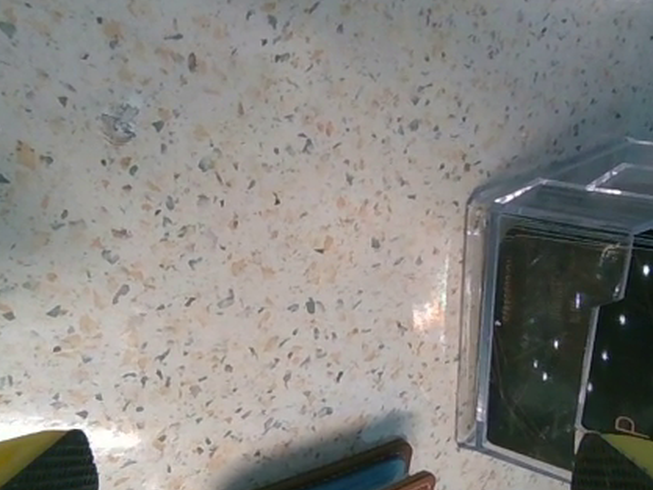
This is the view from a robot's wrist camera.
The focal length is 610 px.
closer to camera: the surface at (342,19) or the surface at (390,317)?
The surface at (342,19).

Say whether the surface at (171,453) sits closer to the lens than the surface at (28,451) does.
No.

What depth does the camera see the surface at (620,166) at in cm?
Around 23.0 cm.

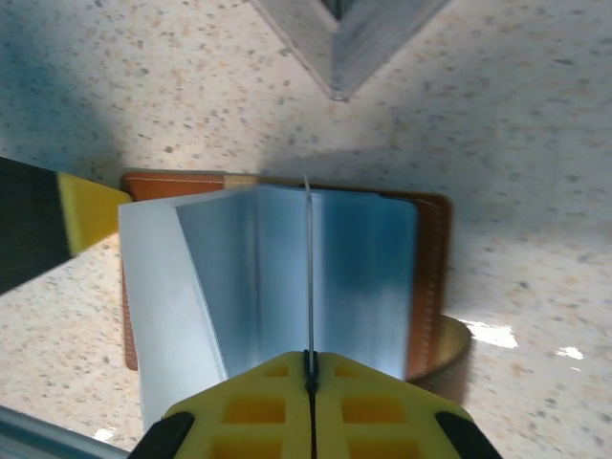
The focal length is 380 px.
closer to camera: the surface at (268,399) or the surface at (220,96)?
The surface at (268,399).

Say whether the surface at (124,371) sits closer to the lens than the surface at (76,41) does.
No.

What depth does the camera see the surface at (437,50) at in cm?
Around 13.0 cm.

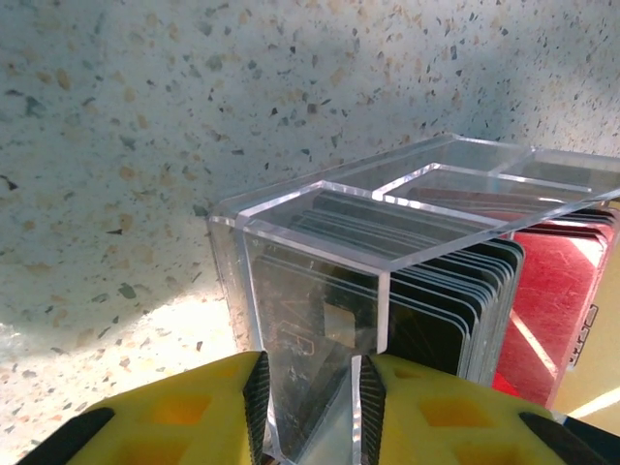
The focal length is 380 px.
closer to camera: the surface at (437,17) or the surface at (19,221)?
The surface at (19,221).

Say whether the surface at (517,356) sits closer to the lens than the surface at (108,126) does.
No.

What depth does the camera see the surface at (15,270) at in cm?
Around 7.7 cm.

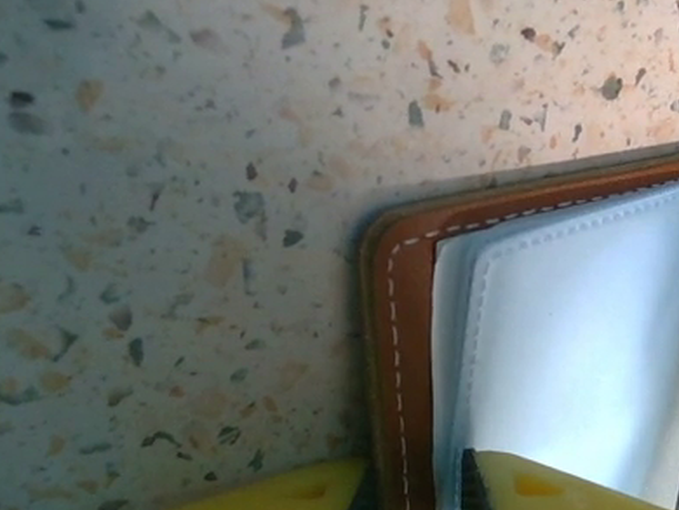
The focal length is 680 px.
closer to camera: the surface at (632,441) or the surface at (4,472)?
The surface at (4,472).

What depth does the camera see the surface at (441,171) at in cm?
Around 7.9 cm.

